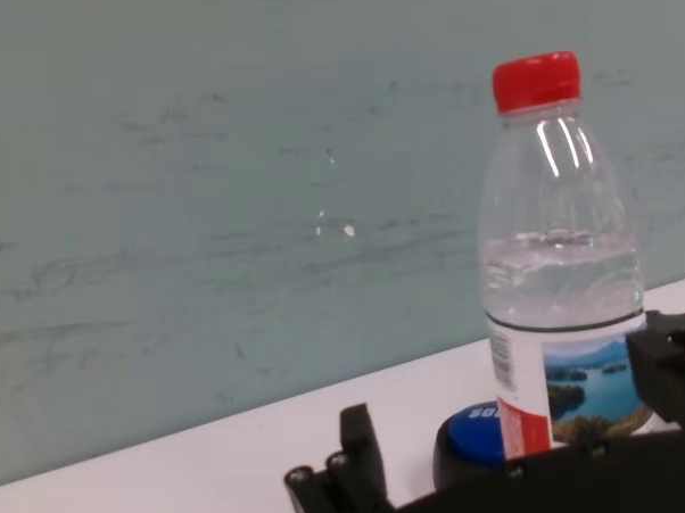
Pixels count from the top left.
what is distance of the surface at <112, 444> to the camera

50 centimeters

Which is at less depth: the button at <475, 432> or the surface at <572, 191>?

The surface at <572, 191>

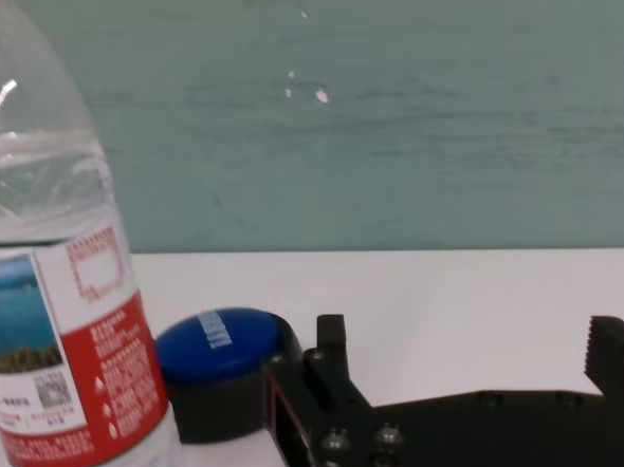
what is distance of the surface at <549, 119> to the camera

43 centimeters

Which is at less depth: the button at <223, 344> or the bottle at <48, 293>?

The bottle

